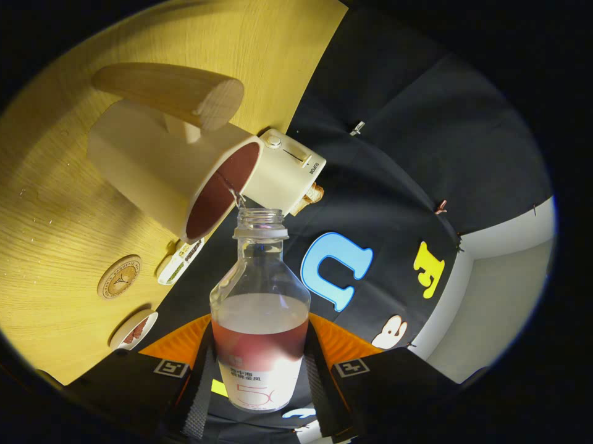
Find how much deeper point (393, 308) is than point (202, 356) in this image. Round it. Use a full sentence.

Depth-wise, point (393, 308) exceeds point (202, 356) by 80 cm.

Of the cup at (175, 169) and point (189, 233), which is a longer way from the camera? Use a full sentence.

Of the cup at (175, 169) and point (189, 233), the camera is farther from point (189, 233).

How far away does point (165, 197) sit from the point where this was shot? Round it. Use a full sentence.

From the viewpoint of this photo, point (165, 197) is 7 cm away.

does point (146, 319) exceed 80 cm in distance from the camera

Nope.

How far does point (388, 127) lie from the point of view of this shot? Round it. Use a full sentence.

The range from the camera to point (388, 127) is 92 cm.

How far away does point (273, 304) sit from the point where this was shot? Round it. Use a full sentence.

Seen from the camera, point (273, 304) lies at a depth of 10 cm.

